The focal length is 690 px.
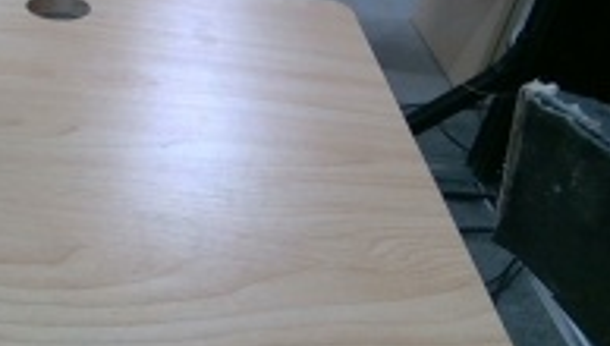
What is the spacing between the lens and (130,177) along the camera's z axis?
0.352 metres

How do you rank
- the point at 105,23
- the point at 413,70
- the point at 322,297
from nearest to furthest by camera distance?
the point at 322,297
the point at 105,23
the point at 413,70

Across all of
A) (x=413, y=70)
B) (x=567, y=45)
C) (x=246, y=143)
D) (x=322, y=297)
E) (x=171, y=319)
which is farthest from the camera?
(x=413, y=70)

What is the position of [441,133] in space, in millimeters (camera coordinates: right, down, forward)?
(315, -97, 1687)

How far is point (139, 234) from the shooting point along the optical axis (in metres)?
0.321

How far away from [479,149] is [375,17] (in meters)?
0.812

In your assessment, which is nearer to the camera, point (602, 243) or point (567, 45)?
point (602, 243)

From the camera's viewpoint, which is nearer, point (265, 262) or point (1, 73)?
point (265, 262)

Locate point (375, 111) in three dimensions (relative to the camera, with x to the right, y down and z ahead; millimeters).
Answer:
(45, -41, 462)

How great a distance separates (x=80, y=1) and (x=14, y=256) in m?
0.278

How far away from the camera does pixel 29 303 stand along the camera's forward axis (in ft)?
0.900

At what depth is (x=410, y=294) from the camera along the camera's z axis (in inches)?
13.14

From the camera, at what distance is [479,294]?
0.345 meters

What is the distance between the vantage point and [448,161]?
5.214 ft

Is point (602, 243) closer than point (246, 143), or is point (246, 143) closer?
point (602, 243)

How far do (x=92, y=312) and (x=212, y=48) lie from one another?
254 mm

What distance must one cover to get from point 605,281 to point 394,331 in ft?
0.750

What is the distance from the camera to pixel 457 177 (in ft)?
5.060

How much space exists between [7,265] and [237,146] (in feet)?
0.500

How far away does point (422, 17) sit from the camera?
206.7cm

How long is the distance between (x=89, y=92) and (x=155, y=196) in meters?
0.103

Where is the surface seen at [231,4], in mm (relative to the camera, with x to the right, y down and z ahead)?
(-61, -138, 550)

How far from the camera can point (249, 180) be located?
375mm
